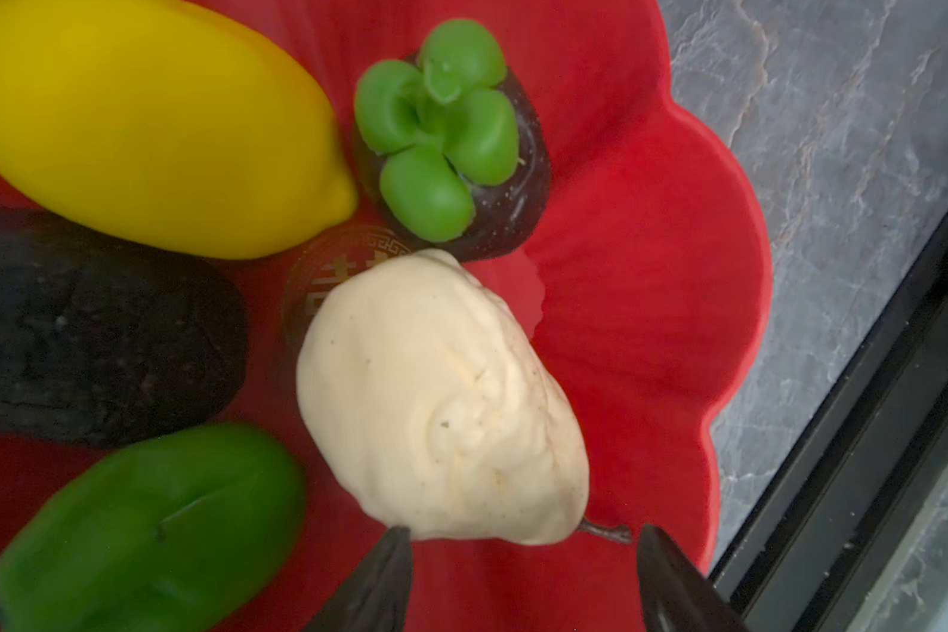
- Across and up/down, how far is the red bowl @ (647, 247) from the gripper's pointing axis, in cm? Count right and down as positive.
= [4.1, -4.5]
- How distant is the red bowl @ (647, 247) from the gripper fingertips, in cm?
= 9.1
